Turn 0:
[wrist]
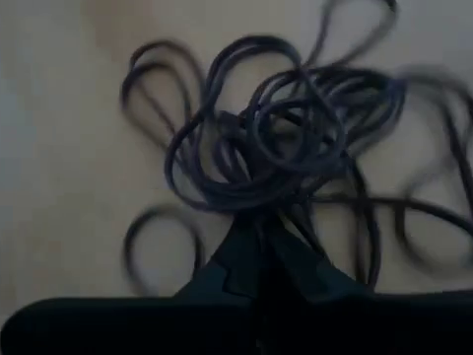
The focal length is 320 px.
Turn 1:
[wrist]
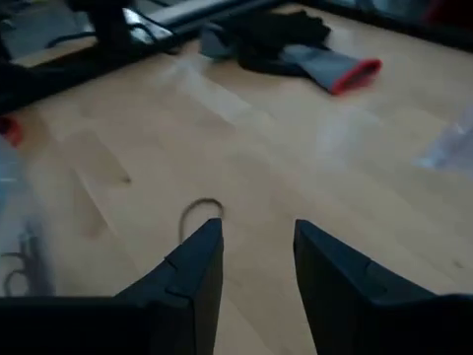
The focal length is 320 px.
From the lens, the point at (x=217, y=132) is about 366 millimetres away.
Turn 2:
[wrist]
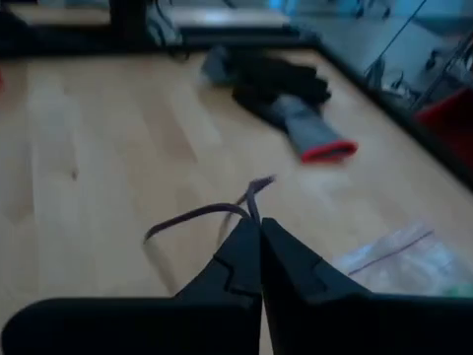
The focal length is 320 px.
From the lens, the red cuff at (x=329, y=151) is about 419 millimetres away.
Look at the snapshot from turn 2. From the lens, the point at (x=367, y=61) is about 2593 millimetres away.
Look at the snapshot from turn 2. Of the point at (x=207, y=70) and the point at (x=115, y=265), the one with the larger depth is the point at (x=207, y=70).
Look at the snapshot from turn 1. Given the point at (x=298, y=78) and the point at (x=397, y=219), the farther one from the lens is the point at (x=298, y=78).
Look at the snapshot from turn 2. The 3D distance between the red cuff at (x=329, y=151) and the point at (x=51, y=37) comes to 421 millimetres.
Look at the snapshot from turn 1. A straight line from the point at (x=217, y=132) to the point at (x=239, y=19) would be 220 millimetres long.
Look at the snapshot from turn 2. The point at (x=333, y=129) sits 452 millimetres from the camera.
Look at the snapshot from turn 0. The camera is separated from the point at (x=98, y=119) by 102 millimetres.
